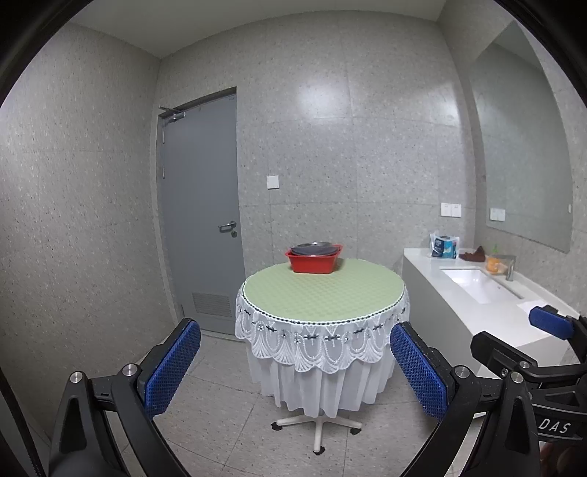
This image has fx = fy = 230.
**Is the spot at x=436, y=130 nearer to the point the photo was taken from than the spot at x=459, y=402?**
No

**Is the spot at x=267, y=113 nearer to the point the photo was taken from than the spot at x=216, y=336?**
Yes

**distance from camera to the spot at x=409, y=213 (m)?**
Measured from the camera, the spot at x=409, y=213 is 1.37 metres away.

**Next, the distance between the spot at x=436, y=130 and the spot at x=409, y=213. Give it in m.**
The direct distance between the spot at x=436, y=130 and the spot at x=409, y=213 works out to 0.66 metres.

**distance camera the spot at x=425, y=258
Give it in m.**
Measured from the camera, the spot at x=425, y=258 is 1.27 metres away.

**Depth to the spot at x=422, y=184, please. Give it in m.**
The spot at x=422, y=184 is at a depth of 1.30 metres.

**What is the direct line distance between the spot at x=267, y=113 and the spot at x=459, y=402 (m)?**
From the spot at x=267, y=113 to the spot at x=459, y=402 it is 1.76 metres.

